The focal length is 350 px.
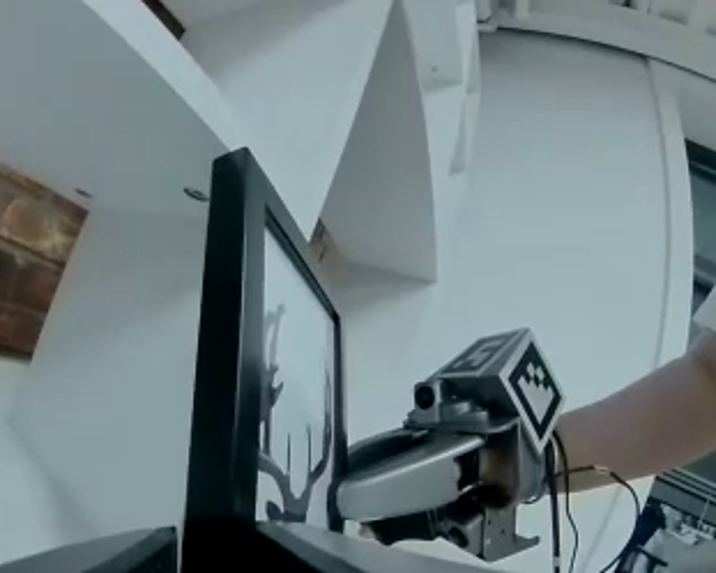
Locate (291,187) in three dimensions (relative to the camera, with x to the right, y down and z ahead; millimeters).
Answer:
(-39, -62, 217)

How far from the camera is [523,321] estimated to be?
1.053 m

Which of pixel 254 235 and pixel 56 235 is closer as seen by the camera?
pixel 254 235

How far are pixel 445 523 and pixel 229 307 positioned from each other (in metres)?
0.219

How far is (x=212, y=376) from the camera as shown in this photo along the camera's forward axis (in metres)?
0.100

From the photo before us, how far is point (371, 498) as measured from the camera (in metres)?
0.173

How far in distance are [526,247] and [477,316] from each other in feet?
0.897

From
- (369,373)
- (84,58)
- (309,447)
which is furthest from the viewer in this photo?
(369,373)

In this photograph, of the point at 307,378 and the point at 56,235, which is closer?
the point at 307,378

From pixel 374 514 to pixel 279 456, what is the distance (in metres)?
0.086

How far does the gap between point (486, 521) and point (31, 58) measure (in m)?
0.341

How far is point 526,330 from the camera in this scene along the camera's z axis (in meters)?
0.266

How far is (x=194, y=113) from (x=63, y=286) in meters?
0.256

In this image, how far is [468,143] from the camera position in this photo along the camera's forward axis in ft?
4.018

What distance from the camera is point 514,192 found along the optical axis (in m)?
1.170

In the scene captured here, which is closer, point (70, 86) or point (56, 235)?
point (70, 86)

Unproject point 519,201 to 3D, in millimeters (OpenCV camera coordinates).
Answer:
(513, -271, 1160)

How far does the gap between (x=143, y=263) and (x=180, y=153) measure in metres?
0.126

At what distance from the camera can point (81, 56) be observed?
0.087 metres

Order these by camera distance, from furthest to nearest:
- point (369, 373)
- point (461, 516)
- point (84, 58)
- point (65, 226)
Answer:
point (369, 373) → point (65, 226) → point (461, 516) → point (84, 58)

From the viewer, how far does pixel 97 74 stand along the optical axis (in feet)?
0.315

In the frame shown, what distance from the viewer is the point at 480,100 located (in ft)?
4.165

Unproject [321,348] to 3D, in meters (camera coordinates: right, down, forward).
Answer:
(-0.019, 0.034, 0.190)
